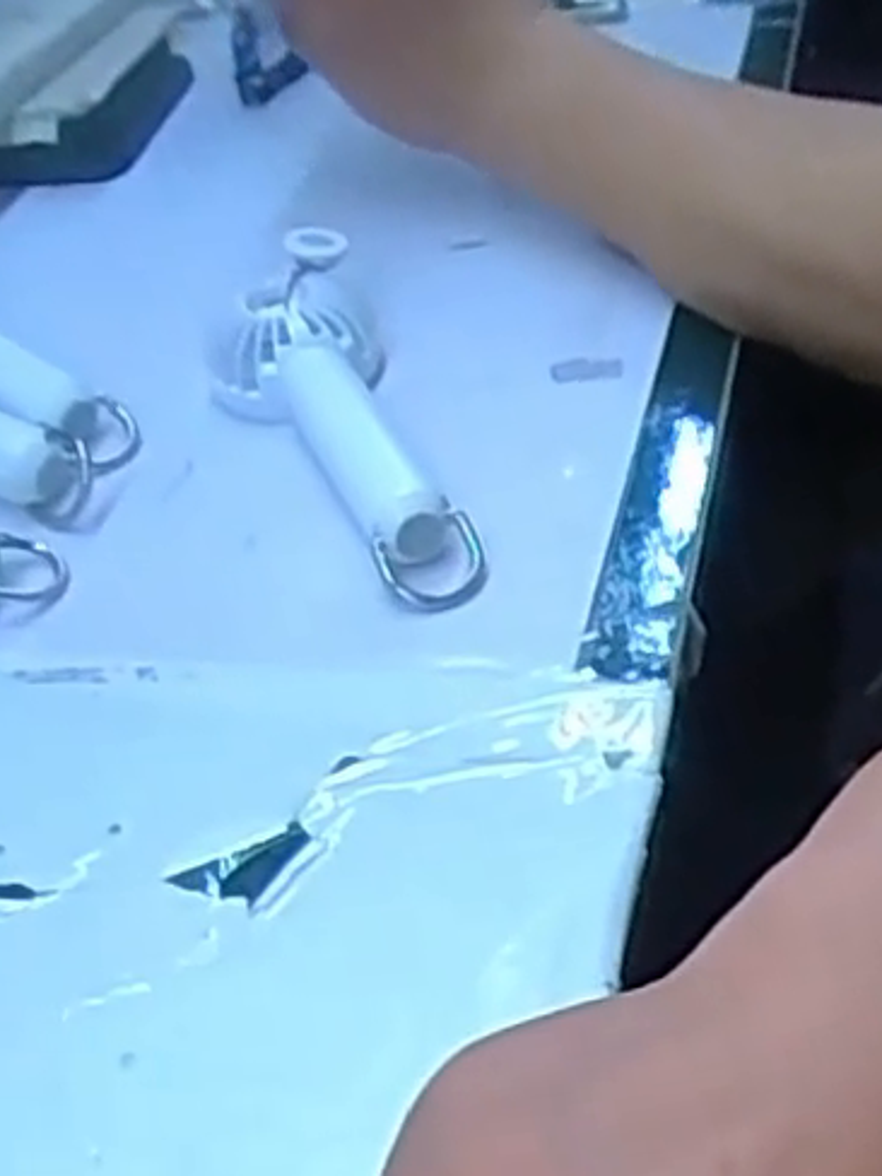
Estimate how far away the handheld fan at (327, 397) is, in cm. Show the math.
Edges: (286, 233), (452, 606)
True size ≈ 12.6 cm
Size in the image = √((452 − 286)² + (606 − 233)²) = 408 px
Focal length ≈ 1520 px
Depth = focal length × true size / size in the image = 1520 × 12.6 / 408 = 46.9 cm
